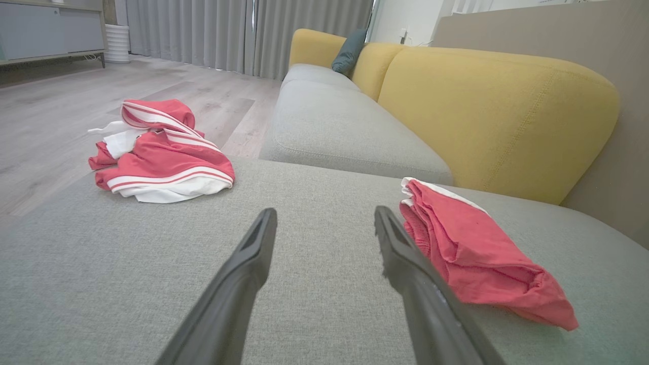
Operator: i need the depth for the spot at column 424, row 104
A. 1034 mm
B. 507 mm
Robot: A
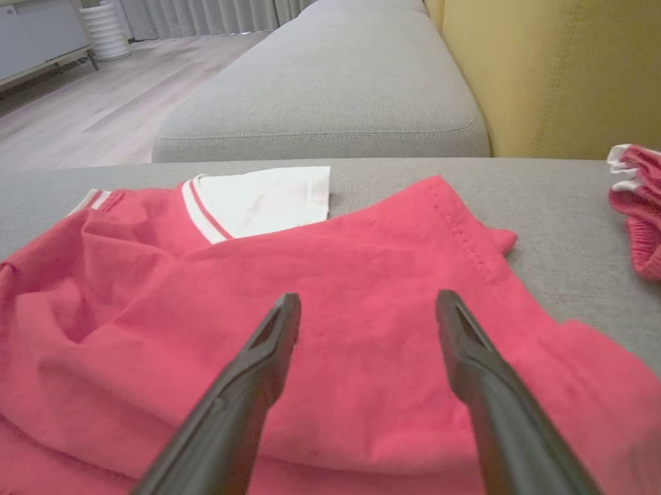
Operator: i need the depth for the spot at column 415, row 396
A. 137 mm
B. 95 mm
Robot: A
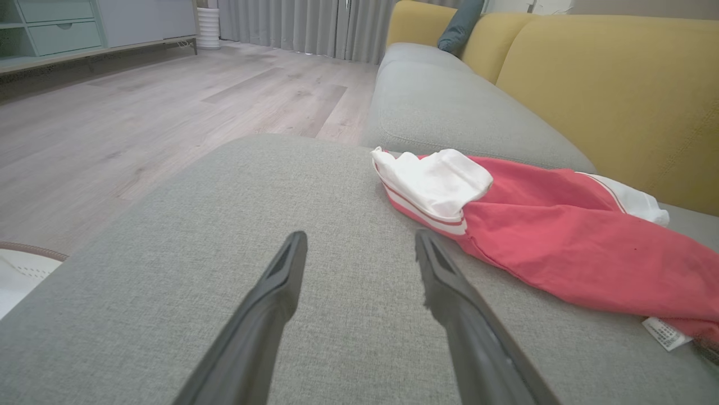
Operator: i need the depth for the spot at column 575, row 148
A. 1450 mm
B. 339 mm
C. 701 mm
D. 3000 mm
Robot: C
